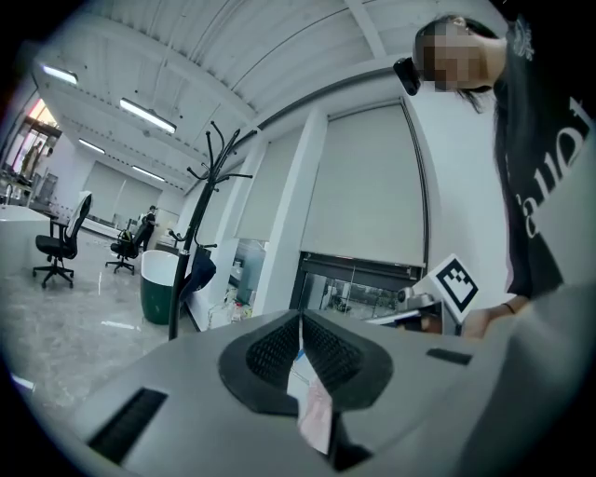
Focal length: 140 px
Range to pixel column 331, row 116? No need to be exact. Tell me briefly.

Estimated at 1.21 m.

If I'm looking through this camera, how far away is the dark blue cap @ column 199, row 271? No need to be exact. Tell me briefly.

0.58 m from the camera.

Looking at this photo, what's the depth of pixel column 223, row 273? No need to be exact. Answer in a sentence.

It's roughly 1.42 m from the lens.

